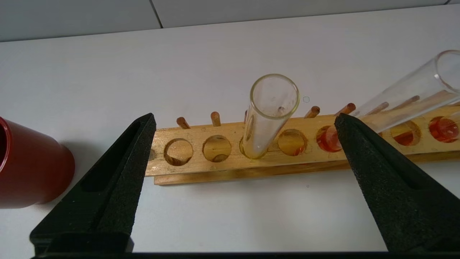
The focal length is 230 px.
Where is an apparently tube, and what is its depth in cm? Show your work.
Location: (425, 90)
Endpoints: (402, 78), (425, 113)
Span in pixels = √((425 − 402)² + (113 − 78)²) = 42 px
Actual span ≈ 1.9 cm
Distance from the camera = focal length × actual span / span in pixels = 230 × 1.9 / 42 = 10.4 cm
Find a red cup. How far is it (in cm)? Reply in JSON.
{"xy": [37, 166], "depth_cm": 21.2}
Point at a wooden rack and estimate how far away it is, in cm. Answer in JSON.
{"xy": [197, 155], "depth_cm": 18.1}
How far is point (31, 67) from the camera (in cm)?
32.2
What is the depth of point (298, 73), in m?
0.302
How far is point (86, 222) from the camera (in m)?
0.064
